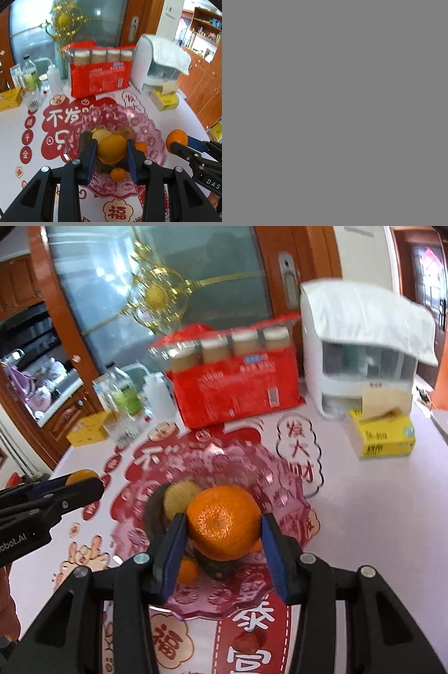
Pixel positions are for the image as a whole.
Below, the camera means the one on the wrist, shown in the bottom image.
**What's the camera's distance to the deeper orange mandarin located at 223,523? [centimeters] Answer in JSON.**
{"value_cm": 10.4}

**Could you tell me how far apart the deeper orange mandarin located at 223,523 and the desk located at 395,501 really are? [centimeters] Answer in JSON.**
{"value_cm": 33.2}

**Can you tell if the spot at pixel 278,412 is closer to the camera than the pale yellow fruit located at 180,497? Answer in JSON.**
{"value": false}

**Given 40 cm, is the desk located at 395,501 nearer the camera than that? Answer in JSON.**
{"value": true}

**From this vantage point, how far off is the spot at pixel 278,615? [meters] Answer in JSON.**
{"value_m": 0.199}

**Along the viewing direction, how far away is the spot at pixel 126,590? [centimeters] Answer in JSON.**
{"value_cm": 5.5}

